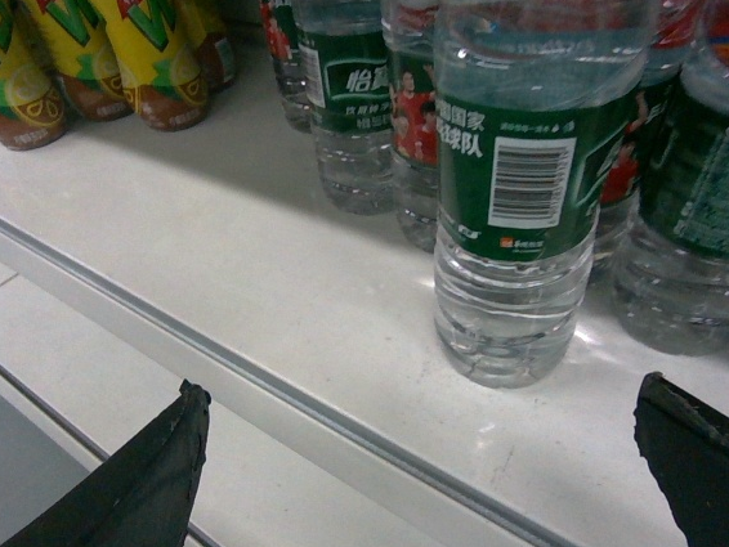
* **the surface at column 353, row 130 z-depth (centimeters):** 28.8
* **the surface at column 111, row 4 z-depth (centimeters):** 37.0
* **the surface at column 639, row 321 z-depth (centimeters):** 23.6
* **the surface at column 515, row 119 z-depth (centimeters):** 14.0
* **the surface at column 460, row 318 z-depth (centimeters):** 20.7
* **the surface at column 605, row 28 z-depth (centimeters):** 12.9
